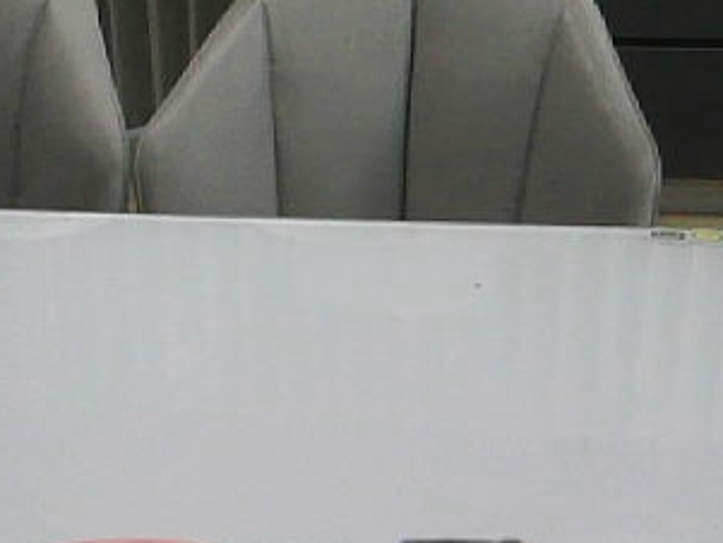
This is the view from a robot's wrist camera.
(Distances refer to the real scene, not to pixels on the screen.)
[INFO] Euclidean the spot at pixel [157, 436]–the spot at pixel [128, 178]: 561 mm
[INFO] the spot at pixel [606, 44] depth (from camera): 1091 mm
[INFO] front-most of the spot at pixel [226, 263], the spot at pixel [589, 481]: the spot at pixel [589, 481]
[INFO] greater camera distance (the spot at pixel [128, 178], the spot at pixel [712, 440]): the spot at pixel [128, 178]
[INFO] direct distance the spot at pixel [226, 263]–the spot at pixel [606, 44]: 469 mm
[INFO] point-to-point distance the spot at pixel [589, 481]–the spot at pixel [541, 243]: 337 mm
